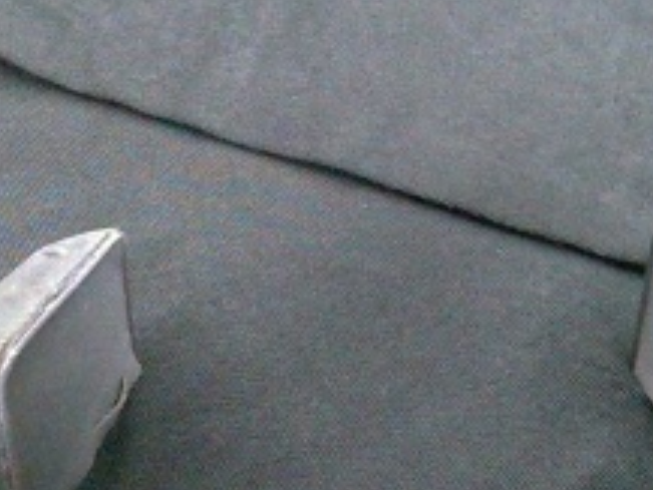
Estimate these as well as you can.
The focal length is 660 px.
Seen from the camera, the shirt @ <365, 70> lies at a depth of 12.1cm.
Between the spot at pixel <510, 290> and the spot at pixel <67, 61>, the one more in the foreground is the spot at pixel <510, 290>.
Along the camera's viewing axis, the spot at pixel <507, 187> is 10.6cm out.
